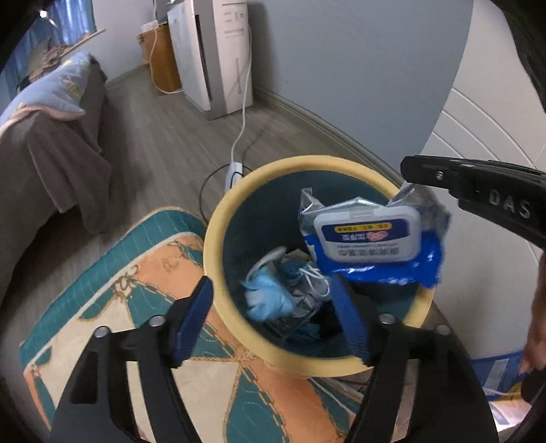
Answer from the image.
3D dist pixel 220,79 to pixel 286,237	0.709 metres
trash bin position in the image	218,218
